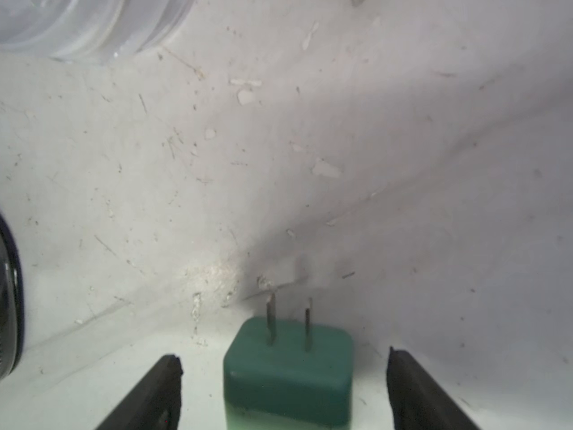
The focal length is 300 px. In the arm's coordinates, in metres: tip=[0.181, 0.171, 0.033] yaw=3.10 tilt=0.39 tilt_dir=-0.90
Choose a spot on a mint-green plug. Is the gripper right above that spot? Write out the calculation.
Mint-green plug: at (288, 400)
Spot straight below the gripper: (283, 369)
Offset right in the image ≈ 0.002 m
Offset up in the image ≈ -0.007 m
Image right, in the arm's axes = (cos(yaw), sin(yaw)) = (cos(3.10), sin(3.10)) = (-0.999, 0.042)
Image up, in the arm's axes = (-sin(yaw), cos(yaw)) = (-0.042, -0.999)
Move = offset right * image right + offset up * image up = 0.002 * (-0.999, 0.042) + (-0.007) * (-0.042, -0.999) = (-0.002, 0.007) m
New position = tip + move = (0.181, 0.171) + (-0.002, 0.007) = (0.179, 0.178) m
Length of the move = sqrt((-0.002)^2 + 0.007^2) = 0.007 m
Lined up (within 0.02 m)? 0.007 < 0.02, so yes
